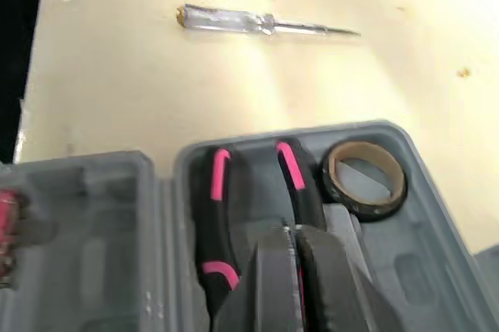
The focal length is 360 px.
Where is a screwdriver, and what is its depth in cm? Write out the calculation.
Pixel: (191, 17)
Endpoints: (177, 14), (333, 33)
Apparent size = √((333 - 177)² + (33 - 14)²) = 157 px
Physical size ≈ 11.0 cm
Distance = focal length × physical size / apparent size = 360 × 11.0 / 157 = 25.2 cm
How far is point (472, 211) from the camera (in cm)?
18.1
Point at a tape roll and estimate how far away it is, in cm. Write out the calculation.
Pixel: (369, 211)
Endpoints: (328, 151), (401, 206)
Apparent size = √((401 - 328)² + (206 - 151)²) = 91 px
Physical size ≈ 4.2 cm
Distance = focal length × physical size / apparent size = 360 × 4.2 / 91 = 16.6 cm
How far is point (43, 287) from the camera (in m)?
0.145
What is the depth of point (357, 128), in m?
0.175
